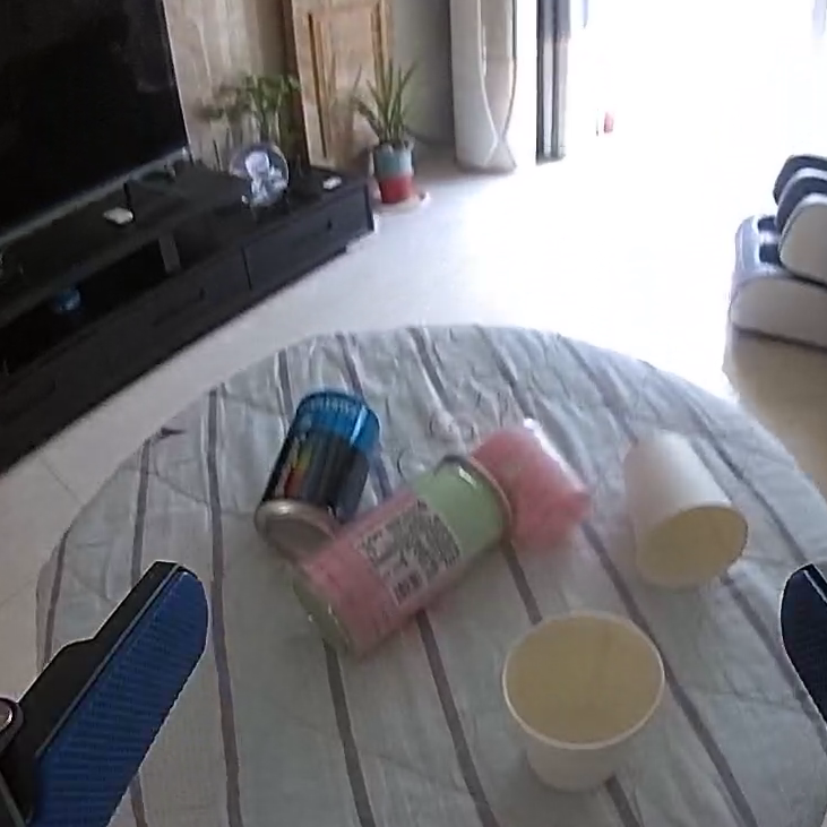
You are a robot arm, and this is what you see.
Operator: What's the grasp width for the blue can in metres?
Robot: 0.062
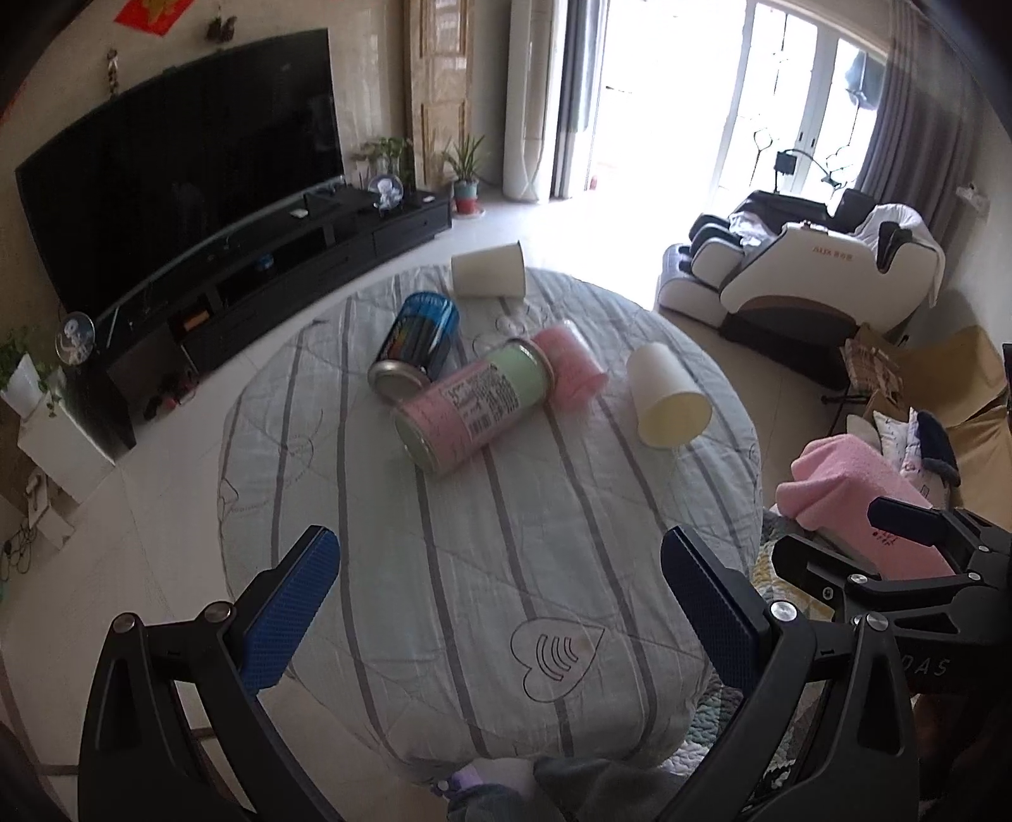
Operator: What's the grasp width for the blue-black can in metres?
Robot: 0.060
